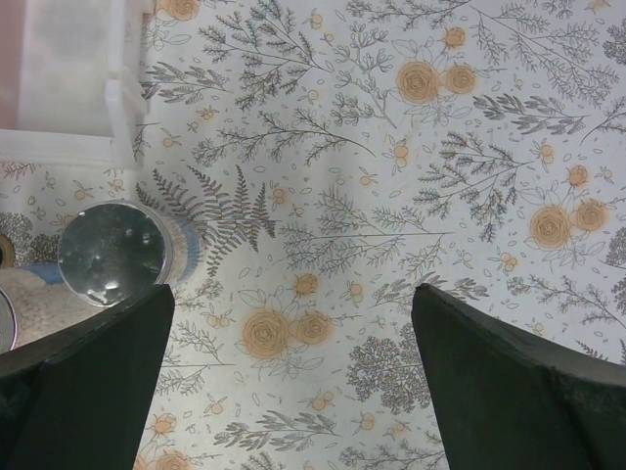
### Tell me the distance from the camera to the point at x=15, y=251.
0.348 meters

### What is the distance between the camera and the point at x=334, y=206?
0.381 meters

### Of the point at x=161, y=435 and the point at x=427, y=344, which sits deeper in the scene?
The point at x=161, y=435

### More than 0.3 meters between the camera and the point at x=342, y=132? Reply YES or NO.
YES

### Straight-line distance, the point at x=342, y=132 to the point at x=325, y=138?
0.017 meters

